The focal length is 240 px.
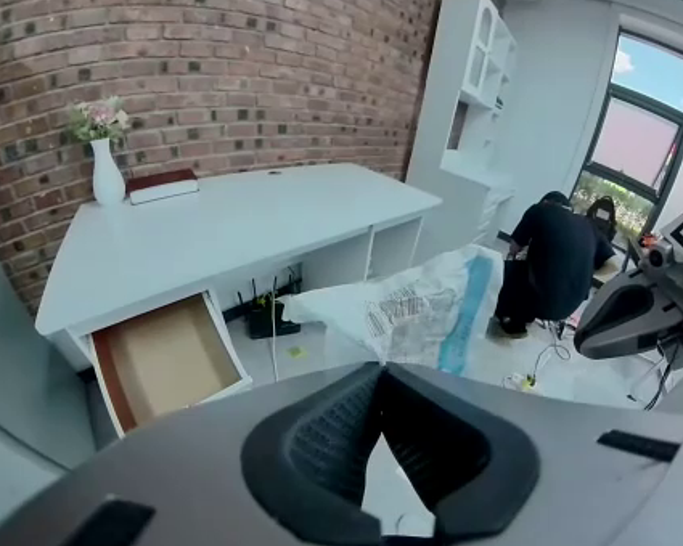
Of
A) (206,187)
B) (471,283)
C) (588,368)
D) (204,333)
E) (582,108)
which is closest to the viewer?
(471,283)

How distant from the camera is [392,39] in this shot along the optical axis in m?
1.05

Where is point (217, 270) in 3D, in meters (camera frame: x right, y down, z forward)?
(-0.250, -0.001, 0.481)

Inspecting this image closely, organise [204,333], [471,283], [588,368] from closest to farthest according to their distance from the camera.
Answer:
[471,283]
[204,333]
[588,368]

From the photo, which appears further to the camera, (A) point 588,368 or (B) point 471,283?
(A) point 588,368

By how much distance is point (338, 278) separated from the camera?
113.9 centimetres

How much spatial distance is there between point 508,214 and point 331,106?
89.73 inches

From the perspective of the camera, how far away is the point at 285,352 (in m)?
1.23

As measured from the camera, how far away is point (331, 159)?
4.235 feet

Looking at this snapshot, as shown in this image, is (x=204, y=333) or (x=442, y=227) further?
(x=442, y=227)

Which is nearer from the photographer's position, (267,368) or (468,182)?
(267,368)

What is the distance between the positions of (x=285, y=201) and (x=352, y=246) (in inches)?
12.61

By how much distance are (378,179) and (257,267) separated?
0.81 m

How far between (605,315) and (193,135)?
3.920ft

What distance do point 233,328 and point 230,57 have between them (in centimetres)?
127.1

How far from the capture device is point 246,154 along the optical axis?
0.98m

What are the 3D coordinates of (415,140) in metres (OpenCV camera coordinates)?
(0.516, -0.963, 1.548)

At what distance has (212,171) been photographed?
3.043ft

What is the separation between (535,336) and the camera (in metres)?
1.34

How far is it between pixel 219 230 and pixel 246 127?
23.63 inches

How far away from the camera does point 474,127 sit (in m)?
1.81

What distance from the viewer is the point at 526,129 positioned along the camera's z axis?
1.78m

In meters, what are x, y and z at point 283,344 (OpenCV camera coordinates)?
(-0.304, 0.372, 1.270)
